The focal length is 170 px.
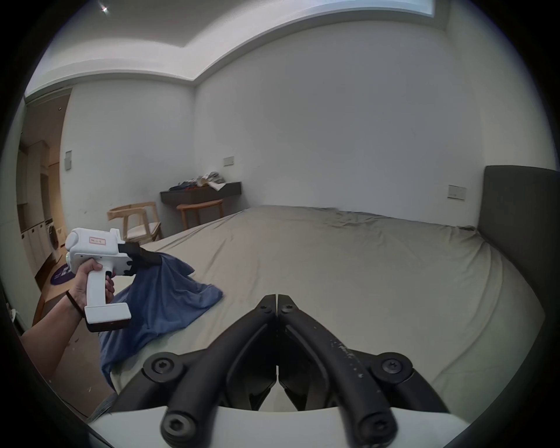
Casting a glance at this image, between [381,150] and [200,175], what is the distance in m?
2.235

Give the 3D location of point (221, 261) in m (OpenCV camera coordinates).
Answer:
(-0.230, 0.147, 0.618)

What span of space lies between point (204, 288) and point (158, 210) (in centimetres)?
200.8

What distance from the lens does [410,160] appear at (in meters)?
0.898

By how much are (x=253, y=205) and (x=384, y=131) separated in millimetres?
1448

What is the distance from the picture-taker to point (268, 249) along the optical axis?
0.707 meters

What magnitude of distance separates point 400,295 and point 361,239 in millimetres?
414

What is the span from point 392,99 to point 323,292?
4.560 ft

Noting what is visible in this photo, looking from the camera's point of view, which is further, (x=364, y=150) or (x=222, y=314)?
(x=364, y=150)

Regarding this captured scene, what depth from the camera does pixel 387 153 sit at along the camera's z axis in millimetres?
983

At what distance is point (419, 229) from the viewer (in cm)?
81.8

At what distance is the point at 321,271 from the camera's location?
1.732 feet

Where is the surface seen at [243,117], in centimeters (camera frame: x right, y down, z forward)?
(-40.3, -116.1, 153.9)

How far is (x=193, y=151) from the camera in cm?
211.2

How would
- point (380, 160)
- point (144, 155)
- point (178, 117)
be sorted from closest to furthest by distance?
point (380, 160)
point (144, 155)
point (178, 117)

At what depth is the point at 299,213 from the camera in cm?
127.4

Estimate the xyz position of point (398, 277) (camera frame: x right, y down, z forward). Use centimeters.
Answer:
(38.8, 17.6, 43.7)

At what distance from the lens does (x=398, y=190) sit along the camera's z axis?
1.011 meters

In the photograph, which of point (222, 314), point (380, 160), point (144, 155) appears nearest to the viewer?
point (222, 314)

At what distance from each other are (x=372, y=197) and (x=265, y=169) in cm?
102.2

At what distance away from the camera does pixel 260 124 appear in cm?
146.1

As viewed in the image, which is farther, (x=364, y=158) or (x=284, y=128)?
(x=284, y=128)

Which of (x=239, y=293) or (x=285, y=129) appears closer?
(x=239, y=293)
